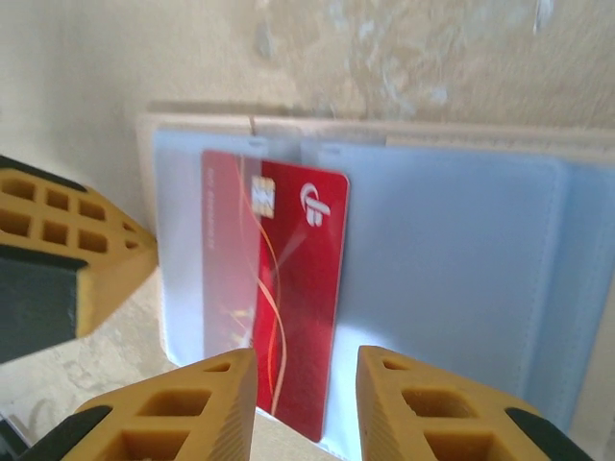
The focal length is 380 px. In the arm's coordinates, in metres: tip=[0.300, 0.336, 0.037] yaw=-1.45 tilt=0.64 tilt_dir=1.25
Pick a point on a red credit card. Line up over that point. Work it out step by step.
Red credit card: pixel (293, 288)
Spot straight below the gripper: (337, 340)
Offset right in the picture: about -0.015 m
Offset up in the picture: about 0.013 m
Picture right, in the arm's axes = (cos(yaw), sin(yaw)) = (cos(-1.45), sin(-1.45)) = (0.121, -0.993)
Picture up, in the arm's axes = (-sin(yaw), cos(yaw)) = (0.993, 0.121)
Move = offset right * picture right + offset up * picture up = -0.015 * (0.121, -0.993) + 0.013 * (0.993, 0.121) = (0.011, 0.016) m
New position = tip + move = (0.300, 0.336) + (0.011, 0.016) = (0.311, 0.352) m
Distance to move = sqrt(0.011^2 + 0.016^2) = 0.019 m
Already lined up (within 0.02 m)? 0.019 < 0.02, so yes
